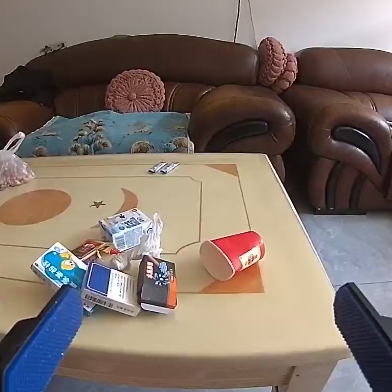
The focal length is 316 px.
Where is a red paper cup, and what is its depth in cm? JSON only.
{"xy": [234, 255], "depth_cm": 46.4}
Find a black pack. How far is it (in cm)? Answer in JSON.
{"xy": [159, 280], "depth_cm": 43.5}
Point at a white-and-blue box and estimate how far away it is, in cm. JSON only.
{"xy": [109, 287], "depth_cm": 40.7}
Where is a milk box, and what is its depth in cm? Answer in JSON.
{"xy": [126, 227], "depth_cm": 54.7}
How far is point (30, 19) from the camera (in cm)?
191.7
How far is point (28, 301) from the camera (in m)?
0.42
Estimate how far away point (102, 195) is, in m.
0.77
